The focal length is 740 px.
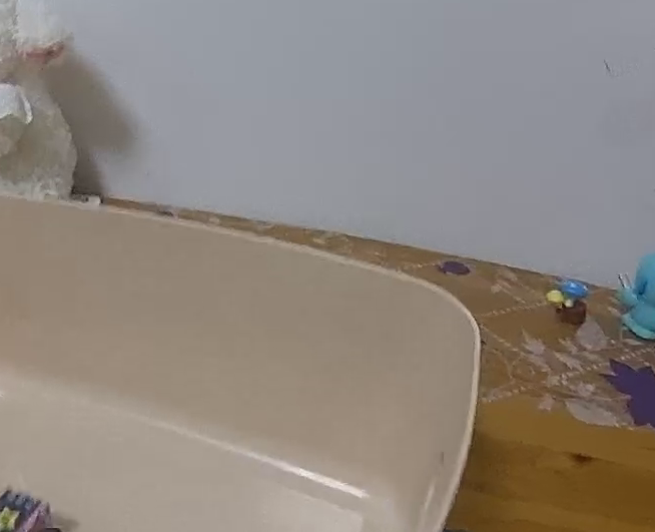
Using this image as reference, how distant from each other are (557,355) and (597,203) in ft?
0.506

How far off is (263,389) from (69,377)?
119 mm

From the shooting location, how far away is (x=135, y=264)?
36.2cm

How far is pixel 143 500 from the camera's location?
34.5 cm

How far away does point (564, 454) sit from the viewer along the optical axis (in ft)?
1.353

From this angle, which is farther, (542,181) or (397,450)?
(542,181)

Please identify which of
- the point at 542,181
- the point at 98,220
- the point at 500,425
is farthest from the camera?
the point at 542,181

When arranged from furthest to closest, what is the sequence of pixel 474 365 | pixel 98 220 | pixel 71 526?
pixel 98 220 → pixel 71 526 → pixel 474 365

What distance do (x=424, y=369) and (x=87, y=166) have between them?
17.95 inches

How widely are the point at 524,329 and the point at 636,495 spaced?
0.567 ft

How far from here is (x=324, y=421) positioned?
0.360 metres

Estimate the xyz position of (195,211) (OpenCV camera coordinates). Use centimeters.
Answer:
(-11.6, -4.9, 66.2)

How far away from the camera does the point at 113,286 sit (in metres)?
0.371

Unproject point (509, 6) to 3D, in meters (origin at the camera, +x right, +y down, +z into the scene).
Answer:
(0.140, -0.200, 0.539)

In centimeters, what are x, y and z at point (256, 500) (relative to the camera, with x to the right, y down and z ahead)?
(-3.4, 11.4, 35.2)

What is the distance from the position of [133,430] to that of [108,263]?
3.61 inches

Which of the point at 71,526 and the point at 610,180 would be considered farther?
the point at 610,180

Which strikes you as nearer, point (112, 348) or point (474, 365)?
point (474, 365)

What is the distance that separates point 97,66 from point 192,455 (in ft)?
1.289

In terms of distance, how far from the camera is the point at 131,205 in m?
0.668

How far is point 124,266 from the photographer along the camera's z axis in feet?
1.198

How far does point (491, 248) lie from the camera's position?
627mm

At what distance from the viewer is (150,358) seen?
38.1 centimetres
